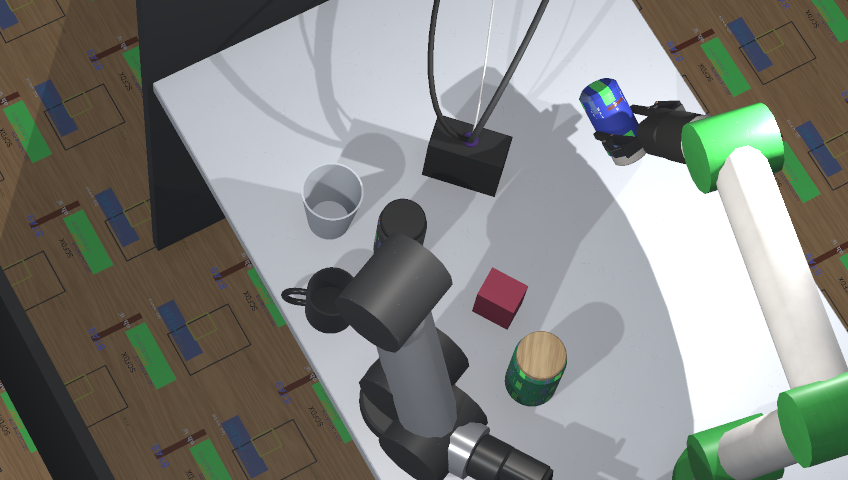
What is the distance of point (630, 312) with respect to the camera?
355.3 cm

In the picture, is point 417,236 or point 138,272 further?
point 138,272

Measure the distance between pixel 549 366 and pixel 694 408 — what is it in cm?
27.2

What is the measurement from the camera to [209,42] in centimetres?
359.9

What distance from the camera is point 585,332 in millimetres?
3535

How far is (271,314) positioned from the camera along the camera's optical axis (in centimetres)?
426.7

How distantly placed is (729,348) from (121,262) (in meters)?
1.25

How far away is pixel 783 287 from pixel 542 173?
0.72 m

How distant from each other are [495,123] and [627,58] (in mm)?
242

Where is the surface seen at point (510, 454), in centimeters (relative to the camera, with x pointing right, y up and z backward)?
(12.2, -30.1, -330.6)

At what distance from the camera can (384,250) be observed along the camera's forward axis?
3114mm

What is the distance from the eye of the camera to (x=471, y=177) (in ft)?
11.67

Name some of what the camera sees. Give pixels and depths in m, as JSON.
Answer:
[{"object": "cup", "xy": [331, 199], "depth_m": 3.568}, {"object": "mug", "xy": [322, 299], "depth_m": 3.515}]

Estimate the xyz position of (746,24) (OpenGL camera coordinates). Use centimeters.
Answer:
(62.5, 41.7, -455.8)

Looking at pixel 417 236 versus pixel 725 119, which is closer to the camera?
pixel 725 119

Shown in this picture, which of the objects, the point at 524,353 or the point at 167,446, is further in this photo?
the point at 167,446

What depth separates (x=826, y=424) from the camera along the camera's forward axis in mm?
2834

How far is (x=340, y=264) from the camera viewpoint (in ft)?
11.62
